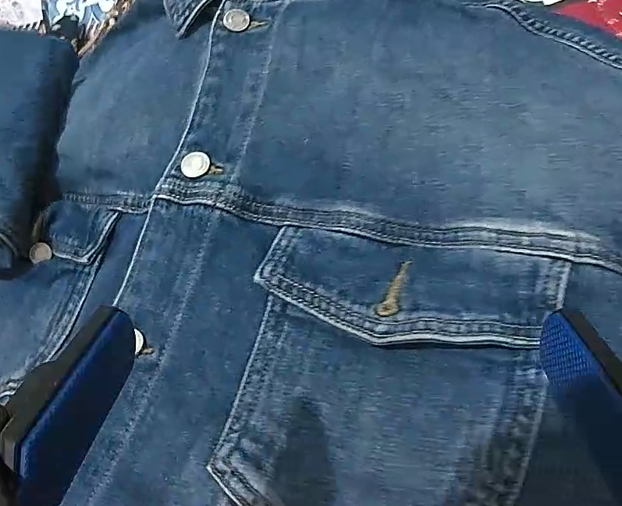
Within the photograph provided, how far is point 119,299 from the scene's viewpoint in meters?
0.239

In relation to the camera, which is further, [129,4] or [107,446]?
[129,4]

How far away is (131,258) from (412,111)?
0.170 metres

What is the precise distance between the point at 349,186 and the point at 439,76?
79 mm

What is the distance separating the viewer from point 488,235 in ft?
0.653

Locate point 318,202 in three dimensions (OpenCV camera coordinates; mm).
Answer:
(4, -25, 234)

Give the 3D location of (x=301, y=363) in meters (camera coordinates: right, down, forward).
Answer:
(-0.004, 0.047, 0.201)

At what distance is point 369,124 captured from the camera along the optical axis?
0.239 metres

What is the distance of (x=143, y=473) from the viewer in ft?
0.586

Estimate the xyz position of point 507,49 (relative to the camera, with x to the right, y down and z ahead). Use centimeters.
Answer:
(11.0, -11.1, 23.4)

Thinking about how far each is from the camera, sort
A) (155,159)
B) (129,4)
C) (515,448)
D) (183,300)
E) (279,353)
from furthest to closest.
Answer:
1. (129,4)
2. (155,159)
3. (183,300)
4. (279,353)
5. (515,448)

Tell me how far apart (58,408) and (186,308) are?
15.1 cm

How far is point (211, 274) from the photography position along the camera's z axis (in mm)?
234

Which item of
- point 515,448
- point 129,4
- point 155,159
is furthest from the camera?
point 129,4

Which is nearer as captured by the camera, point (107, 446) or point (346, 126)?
point (107, 446)

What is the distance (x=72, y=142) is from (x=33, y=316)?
123 millimetres

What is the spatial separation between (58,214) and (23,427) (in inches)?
9.85

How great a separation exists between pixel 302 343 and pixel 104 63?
0.264 m

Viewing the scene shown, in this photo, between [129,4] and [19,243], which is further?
[129,4]

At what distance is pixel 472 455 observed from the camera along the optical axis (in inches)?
6.24

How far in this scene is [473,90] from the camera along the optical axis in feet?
0.749

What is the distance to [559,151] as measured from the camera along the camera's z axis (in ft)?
0.658

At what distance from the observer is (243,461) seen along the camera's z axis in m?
0.174
